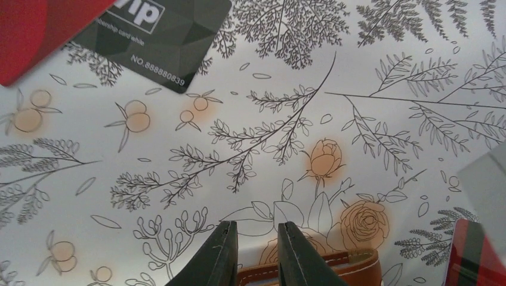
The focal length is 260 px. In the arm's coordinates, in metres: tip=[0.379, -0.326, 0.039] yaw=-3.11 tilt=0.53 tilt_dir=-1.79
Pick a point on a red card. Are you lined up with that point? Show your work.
Red card: pixel (41, 23)
Spot straight below the gripper: (250, 218)
Gap right in the image ≈ -0.095 m
Gap up in the image ≈ 0.092 m
Image right, in the arm's axes = (cos(yaw), sin(yaw)) = (cos(-3.11), sin(-3.11)) = (-1.000, -0.032)
Image up, in the arm's axes = (-sin(yaw), cos(yaw)) = (0.032, -1.000)
Move = gap right × image right + gap up × image up = -0.095 × (-1.000, -0.032) + 0.092 × (0.032, -1.000) = (0.098, -0.089) m
Target = tip + move = (0.379, -0.326) + (0.098, -0.089) = (0.477, -0.415) m
Distance to move = √(0.098² + (-0.089)²) = 0.132 m
Lined up (within 0.02 m)? 0.132 ≥ 0.02, so no
